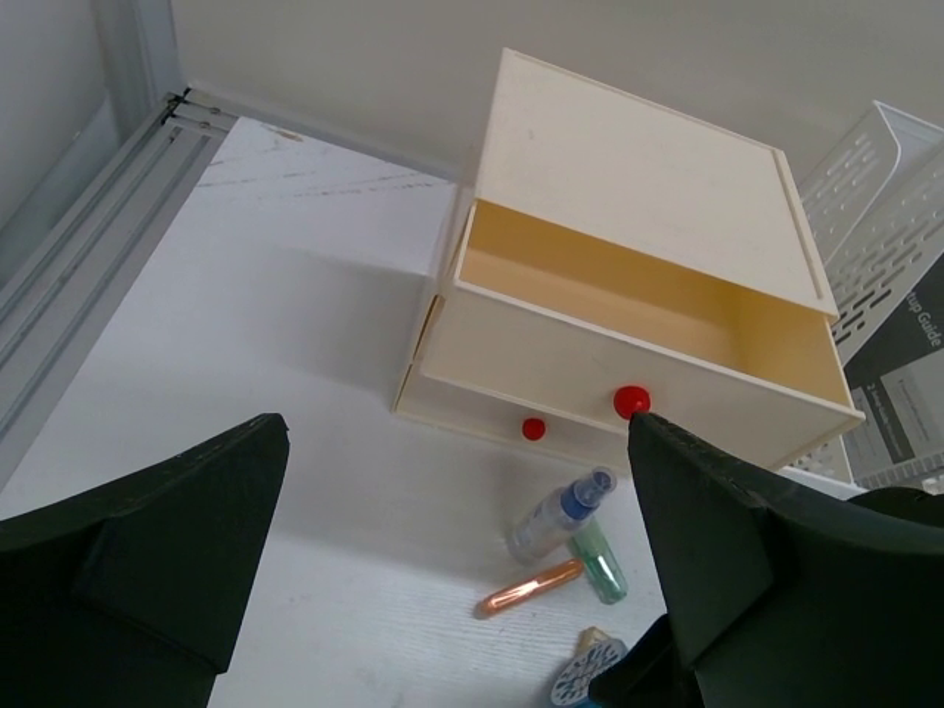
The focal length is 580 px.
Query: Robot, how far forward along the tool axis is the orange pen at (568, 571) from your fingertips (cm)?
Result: 6.8 centimetres.
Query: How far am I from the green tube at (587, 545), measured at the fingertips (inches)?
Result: It measures 13.9 inches.
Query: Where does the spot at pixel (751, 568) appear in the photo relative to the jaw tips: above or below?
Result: The spot at pixel (751, 568) appears below the jaw tips in the photo.
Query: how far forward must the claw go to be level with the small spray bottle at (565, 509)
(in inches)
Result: Roughly 3.2 inches.
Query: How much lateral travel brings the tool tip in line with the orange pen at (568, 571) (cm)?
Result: 7.5 centimetres to the right to line up with the orange pen at (568, 571).
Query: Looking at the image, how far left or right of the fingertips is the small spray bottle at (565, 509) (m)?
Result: About 0.065 metres to the right, I think.
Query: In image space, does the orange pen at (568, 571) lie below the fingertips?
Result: Yes.
